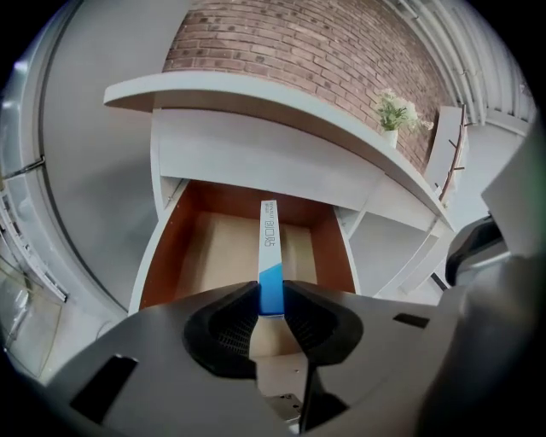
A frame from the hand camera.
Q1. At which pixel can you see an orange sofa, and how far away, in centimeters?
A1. no orange sofa in this image

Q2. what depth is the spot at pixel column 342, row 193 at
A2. 17.2 centimetres

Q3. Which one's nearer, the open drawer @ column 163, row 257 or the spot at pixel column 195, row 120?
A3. the spot at pixel column 195, row 120

